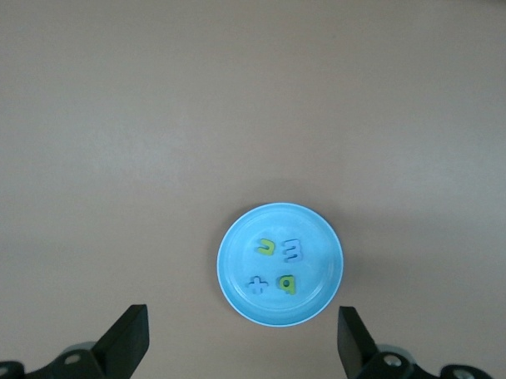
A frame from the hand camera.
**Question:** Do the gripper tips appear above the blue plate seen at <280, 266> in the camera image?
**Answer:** no

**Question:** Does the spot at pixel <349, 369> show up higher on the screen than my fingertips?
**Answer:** no

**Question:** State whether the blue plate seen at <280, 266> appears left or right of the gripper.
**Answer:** right

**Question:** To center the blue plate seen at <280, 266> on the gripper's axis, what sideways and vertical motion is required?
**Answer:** 1.5 inches to the right, 2.9 inches down

